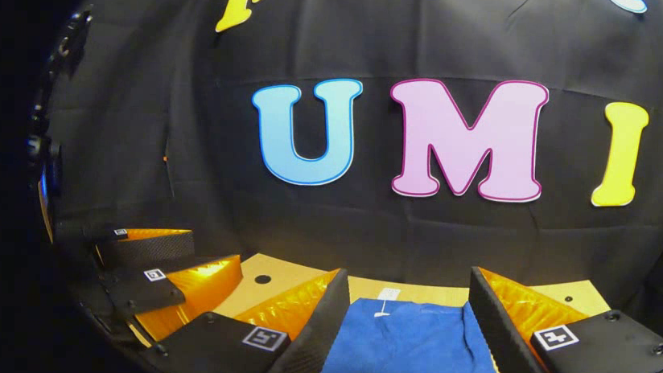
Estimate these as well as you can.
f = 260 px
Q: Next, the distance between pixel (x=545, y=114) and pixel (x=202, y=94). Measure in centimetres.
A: Just about 107.2 centimetres.
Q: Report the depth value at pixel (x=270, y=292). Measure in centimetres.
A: That's 70.1 centimetres.
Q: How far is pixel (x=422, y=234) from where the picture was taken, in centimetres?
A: It's 61.7 centimetres away.
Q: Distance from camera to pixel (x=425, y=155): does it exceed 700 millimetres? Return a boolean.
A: false
